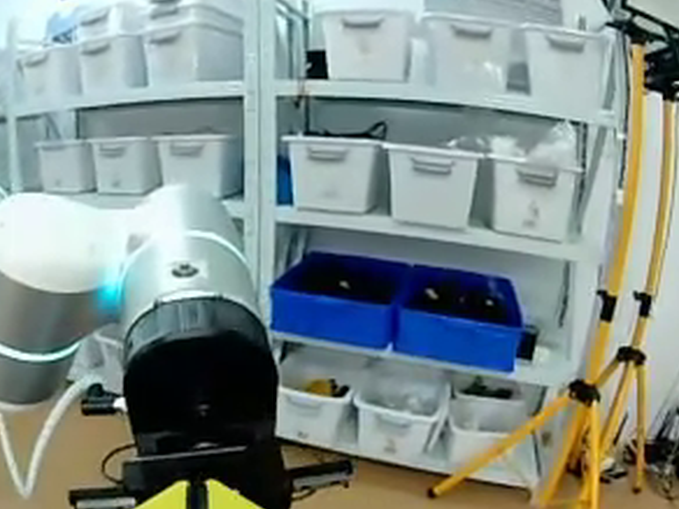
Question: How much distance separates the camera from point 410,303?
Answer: 1.73m

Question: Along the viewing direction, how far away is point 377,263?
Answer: 2.08m

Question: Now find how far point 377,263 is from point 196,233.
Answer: 1.76m

